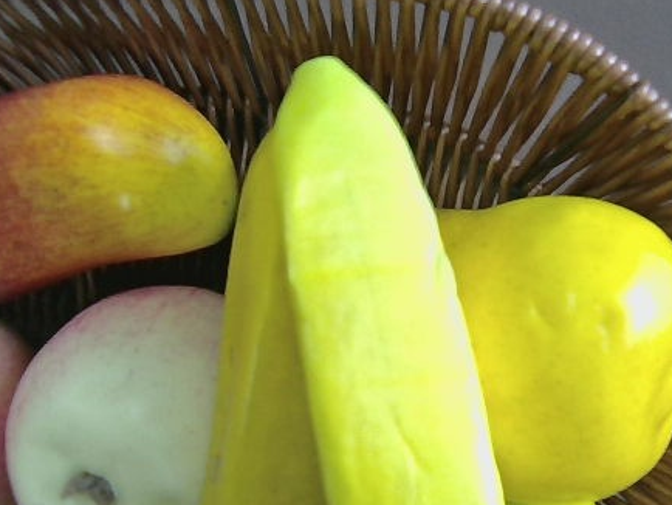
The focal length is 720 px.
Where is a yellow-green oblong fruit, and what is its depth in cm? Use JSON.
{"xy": [412, 480], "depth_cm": 11.2}
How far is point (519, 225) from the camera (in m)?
0.165
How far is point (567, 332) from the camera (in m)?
0.153
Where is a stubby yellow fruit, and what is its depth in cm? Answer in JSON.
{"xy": [581, 298], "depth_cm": 15.4}
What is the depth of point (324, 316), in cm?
11.8
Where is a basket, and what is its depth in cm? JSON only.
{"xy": [511, 104], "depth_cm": 19.5}
